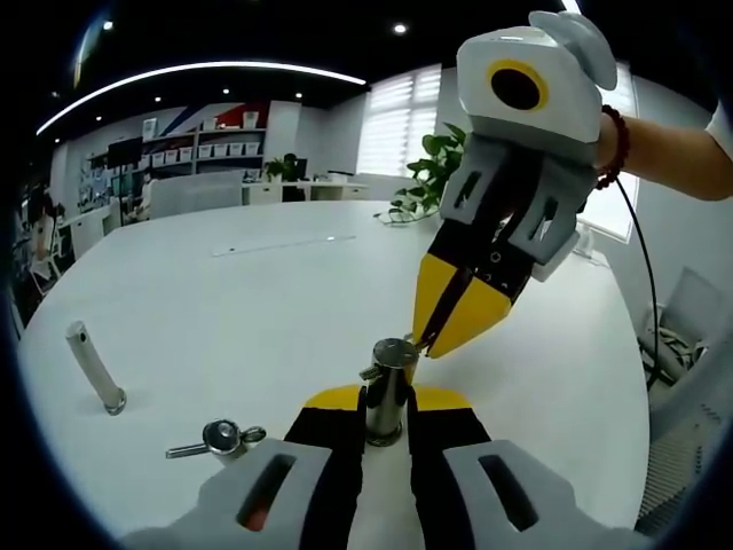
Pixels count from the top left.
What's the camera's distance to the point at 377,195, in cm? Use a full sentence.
The point at 377,195 is at a depth of 357.3 cm.

